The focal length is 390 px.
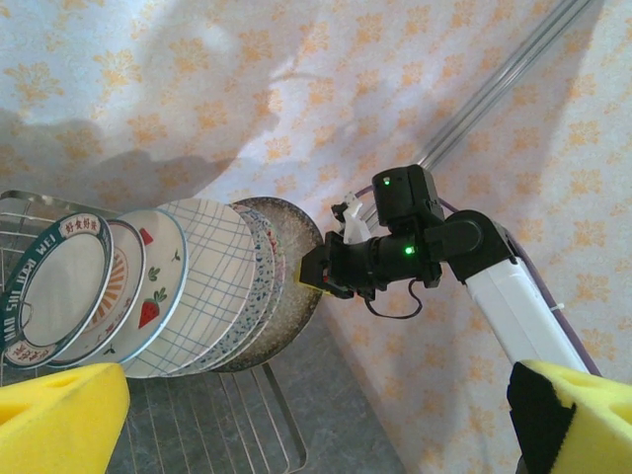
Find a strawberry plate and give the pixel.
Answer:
(149, 285)

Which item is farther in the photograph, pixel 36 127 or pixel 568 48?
pixel 568 48

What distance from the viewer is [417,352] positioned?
837mm

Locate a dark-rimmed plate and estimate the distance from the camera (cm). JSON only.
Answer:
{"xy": [54, 291], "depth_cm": 43.7}

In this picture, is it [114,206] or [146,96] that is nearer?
[146,96]

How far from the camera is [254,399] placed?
62.5 centimetres

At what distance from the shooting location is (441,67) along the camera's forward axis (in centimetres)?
73.2

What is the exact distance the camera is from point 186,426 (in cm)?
51.7

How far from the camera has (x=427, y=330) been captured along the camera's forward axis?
831 mm

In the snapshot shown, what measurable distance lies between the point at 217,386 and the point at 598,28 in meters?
0.93

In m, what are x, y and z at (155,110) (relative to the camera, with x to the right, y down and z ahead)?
(-0.223, -0.183, 0.553)

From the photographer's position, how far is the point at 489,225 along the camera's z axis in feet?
1.26

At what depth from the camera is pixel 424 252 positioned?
0.42 m

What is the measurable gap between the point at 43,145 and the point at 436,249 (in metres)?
0.52

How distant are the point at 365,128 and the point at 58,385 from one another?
741 mm

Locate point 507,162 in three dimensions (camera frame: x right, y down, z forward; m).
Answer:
(0.399, -0.154, 0.786)

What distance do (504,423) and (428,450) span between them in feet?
0.55

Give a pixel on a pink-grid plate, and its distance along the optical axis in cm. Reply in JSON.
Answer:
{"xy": [213, 281], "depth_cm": 49.0}

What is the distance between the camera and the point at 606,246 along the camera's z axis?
652 mm

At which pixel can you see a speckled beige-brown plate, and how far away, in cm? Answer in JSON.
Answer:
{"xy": [285, 296], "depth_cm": 51.6}
